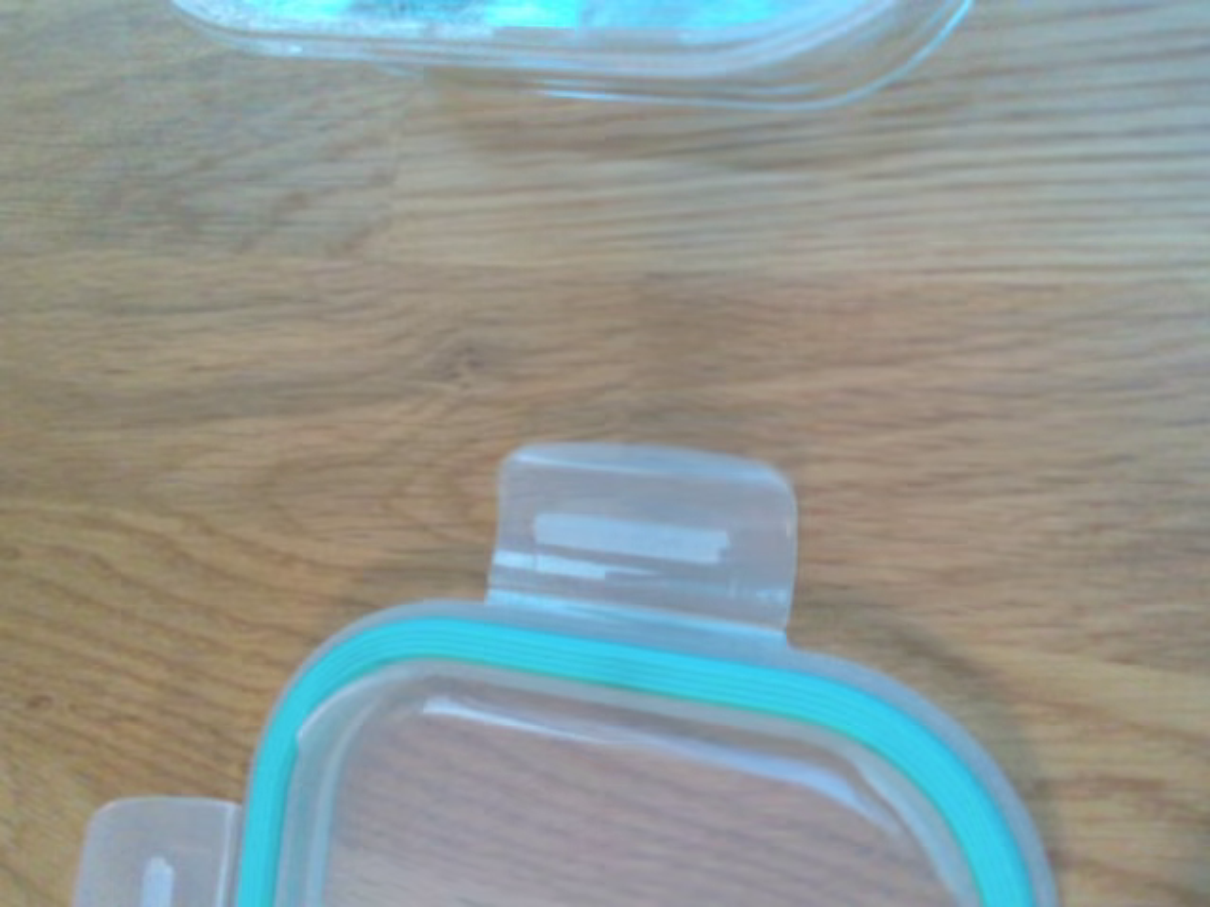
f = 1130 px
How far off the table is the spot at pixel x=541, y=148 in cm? It's 0.0 centimeters up.
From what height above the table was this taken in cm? The camera is at 16.5 centimeters.
